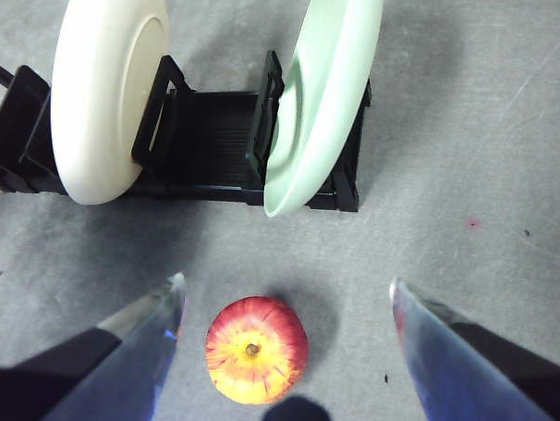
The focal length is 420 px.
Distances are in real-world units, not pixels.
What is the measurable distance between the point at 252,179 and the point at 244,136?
0.065 meters

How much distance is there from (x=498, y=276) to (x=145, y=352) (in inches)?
10.98

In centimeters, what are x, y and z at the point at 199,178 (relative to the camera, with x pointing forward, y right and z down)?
(40.7, -7.9, -3.2)

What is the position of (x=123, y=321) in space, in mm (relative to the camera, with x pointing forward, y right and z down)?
(99, -37, 26)

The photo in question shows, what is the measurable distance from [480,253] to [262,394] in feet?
0.619

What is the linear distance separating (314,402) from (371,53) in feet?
0.798

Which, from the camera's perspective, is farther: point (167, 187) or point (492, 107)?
point (167, 187)

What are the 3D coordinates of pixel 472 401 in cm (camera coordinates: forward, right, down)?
(8.7, 4.1, 4.0)

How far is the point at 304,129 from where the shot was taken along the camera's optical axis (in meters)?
0.375

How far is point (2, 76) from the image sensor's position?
0.464m

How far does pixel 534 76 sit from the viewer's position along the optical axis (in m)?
0.352

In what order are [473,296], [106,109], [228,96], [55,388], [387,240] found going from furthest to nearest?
1. [228,96]
2. [387,240]
3. [473,296]
4. [106,109]
5. [55,388]

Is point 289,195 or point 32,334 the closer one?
point 289,195

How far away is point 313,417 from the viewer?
306mm

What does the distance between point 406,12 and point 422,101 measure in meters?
0.109

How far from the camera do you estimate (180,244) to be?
39.1 cm

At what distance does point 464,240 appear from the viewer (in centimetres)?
32.0

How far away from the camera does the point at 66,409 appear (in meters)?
0.073

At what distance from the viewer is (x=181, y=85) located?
1.347 feet

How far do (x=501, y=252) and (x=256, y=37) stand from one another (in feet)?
1.094

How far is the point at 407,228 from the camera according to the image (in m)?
0.336

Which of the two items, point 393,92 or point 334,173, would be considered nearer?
point 334,173

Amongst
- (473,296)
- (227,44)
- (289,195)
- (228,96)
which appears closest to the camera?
(289,195)
